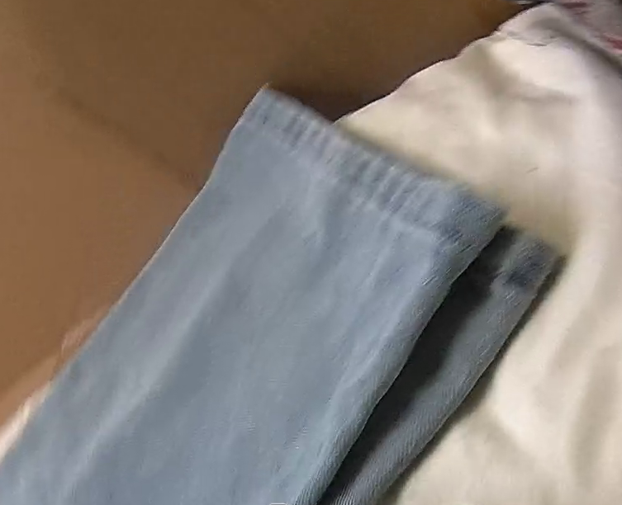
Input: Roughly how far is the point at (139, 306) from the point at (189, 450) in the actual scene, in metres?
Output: Somewhere around 0.111 m.
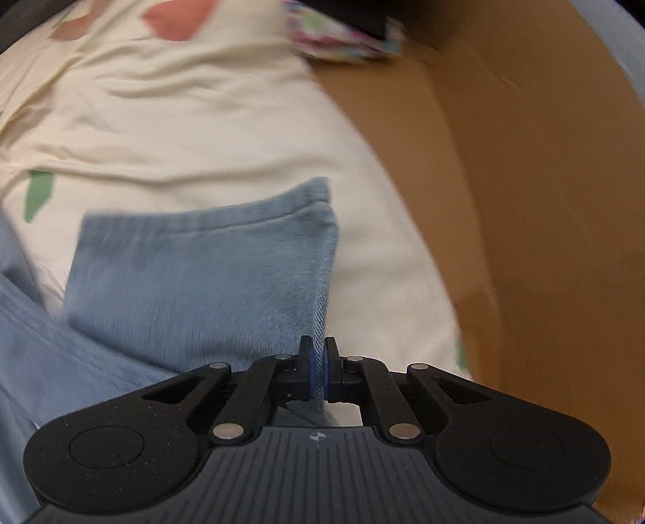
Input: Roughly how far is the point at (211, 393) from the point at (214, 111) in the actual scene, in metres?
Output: Somewhere around 0.223 m.
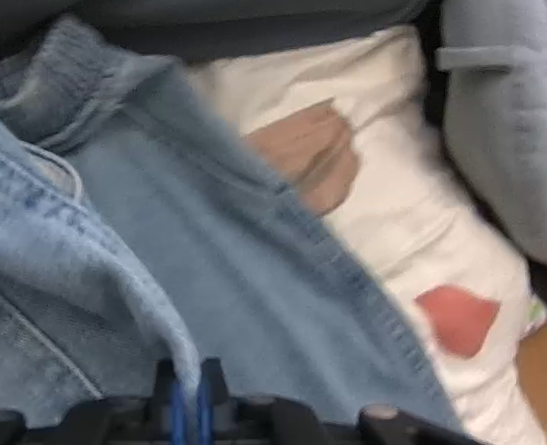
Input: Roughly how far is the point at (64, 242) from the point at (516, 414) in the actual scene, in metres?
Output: Somewhere around 0.414 m.
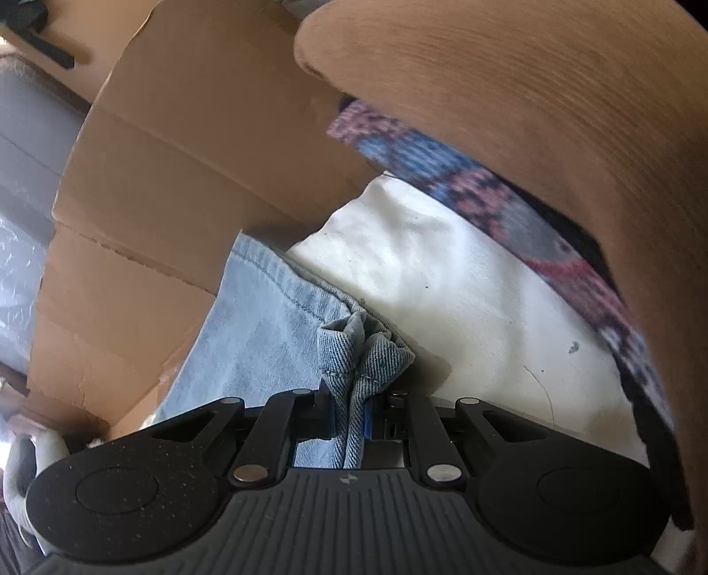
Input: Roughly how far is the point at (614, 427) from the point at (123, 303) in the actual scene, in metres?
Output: Somewhere around 0.377 m.
